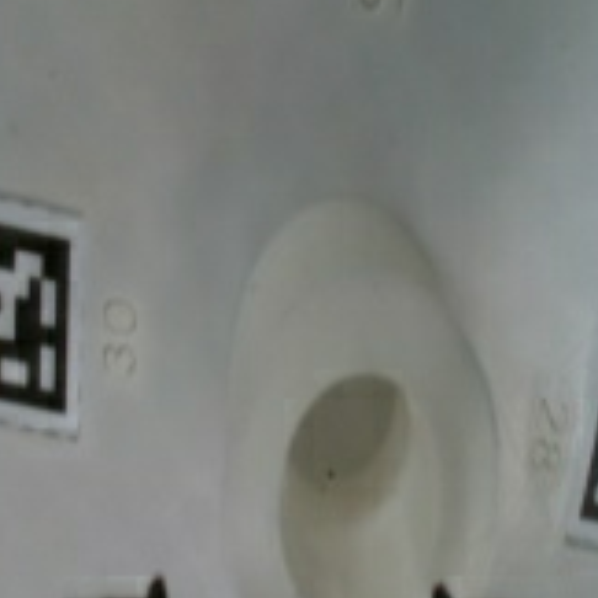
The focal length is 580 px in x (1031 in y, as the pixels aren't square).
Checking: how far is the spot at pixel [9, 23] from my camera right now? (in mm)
101
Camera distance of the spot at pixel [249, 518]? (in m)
0.091
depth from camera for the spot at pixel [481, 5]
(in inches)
4.2
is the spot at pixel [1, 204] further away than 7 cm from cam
yes
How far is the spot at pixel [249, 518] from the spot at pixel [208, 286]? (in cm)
3.1
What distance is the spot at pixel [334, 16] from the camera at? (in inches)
4.1
